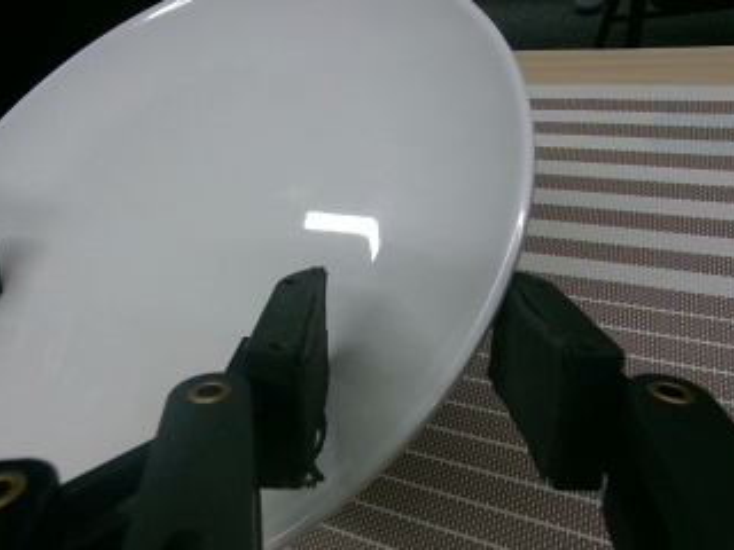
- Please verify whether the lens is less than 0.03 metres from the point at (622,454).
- no
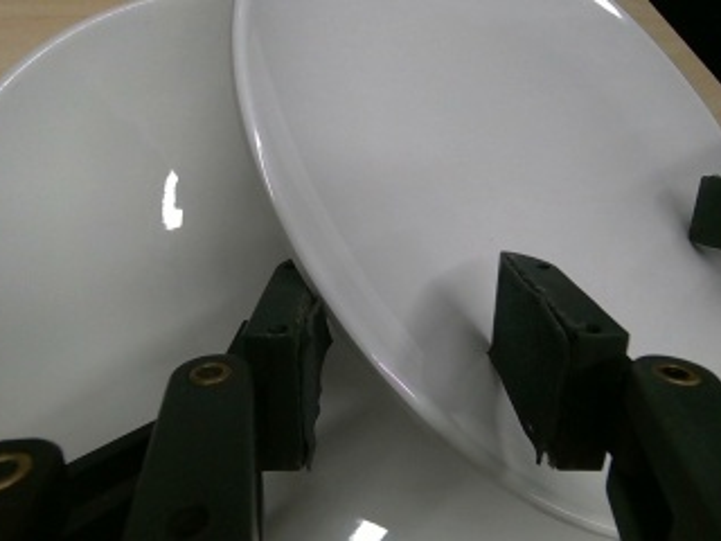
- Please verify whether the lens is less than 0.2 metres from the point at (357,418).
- yes
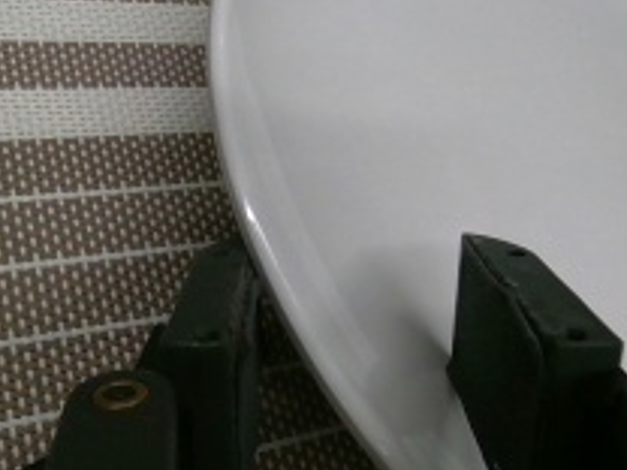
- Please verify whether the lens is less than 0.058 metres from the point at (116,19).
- no
